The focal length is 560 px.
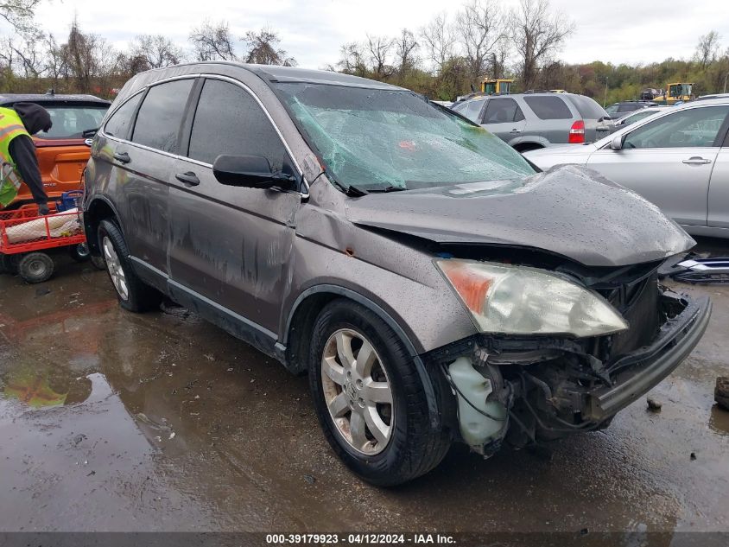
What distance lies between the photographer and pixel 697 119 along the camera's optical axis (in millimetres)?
5954

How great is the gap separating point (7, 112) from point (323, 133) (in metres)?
4.47

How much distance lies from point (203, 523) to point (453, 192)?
179 centimetres

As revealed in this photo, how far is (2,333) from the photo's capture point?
447cm

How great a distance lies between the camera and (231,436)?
9.65 feet

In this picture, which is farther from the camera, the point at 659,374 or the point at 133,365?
the point at 133,365

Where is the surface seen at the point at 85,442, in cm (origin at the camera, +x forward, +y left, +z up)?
(290, 145, -88)

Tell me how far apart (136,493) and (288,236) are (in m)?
1.35

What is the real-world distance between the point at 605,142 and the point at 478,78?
40667 mm

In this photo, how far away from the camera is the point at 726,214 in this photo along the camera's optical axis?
5653 mm

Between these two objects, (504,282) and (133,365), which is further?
(133,365)

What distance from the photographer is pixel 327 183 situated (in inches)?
101

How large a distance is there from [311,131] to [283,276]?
74 centimetres

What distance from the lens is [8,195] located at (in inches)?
230

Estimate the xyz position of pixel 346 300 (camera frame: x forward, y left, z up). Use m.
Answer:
(2.41, 0.08, -0.12)

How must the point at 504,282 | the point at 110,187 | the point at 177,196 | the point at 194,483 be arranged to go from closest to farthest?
the point at 504,282, the point at 194,483, the point at 177,196, the point at 110,187

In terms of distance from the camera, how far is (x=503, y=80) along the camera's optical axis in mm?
26354

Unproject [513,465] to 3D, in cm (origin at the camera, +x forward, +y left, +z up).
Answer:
(267, -71, -92)

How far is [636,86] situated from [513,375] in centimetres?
7825

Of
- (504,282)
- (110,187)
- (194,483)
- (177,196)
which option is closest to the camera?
(504,282)

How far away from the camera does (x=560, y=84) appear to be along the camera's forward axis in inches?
1909

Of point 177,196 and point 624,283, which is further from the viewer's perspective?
point 177,196

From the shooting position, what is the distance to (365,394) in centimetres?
238
